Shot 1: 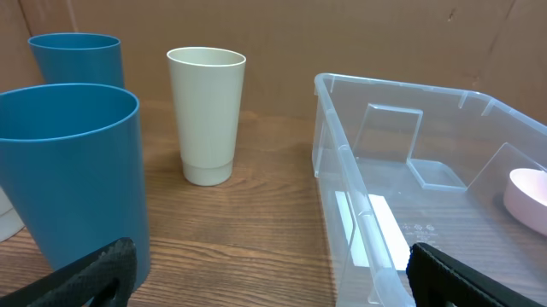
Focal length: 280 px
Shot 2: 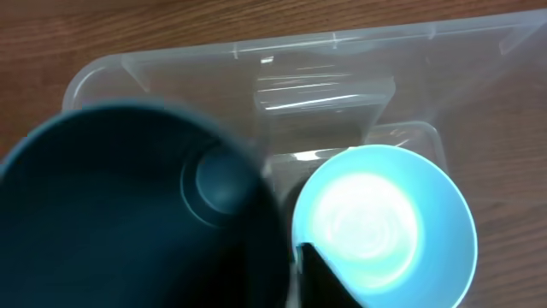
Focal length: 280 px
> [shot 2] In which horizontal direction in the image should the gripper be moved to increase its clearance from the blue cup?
left
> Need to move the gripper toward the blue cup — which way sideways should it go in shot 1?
left
